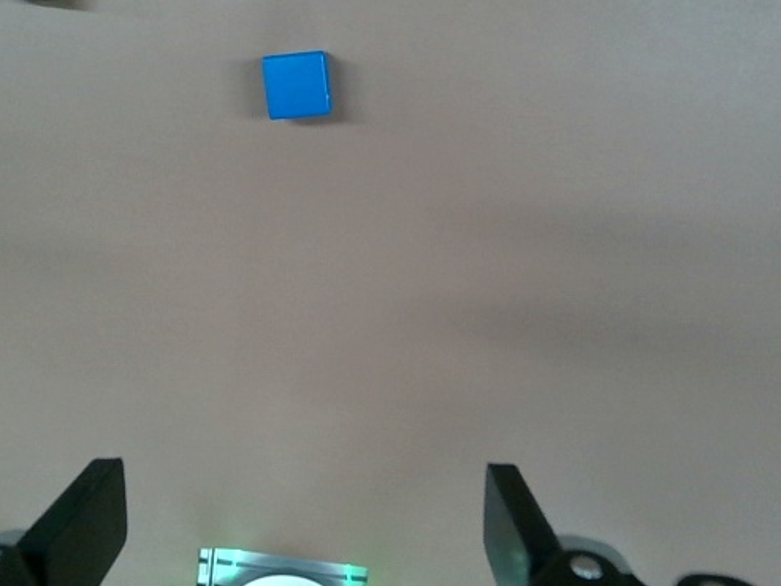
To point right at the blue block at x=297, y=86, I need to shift 0.03 metres left and 0.15 metres up.
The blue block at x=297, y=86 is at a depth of 0.49 metres.
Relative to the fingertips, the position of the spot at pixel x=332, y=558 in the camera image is lower.
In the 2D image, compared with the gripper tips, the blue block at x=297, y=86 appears higher.
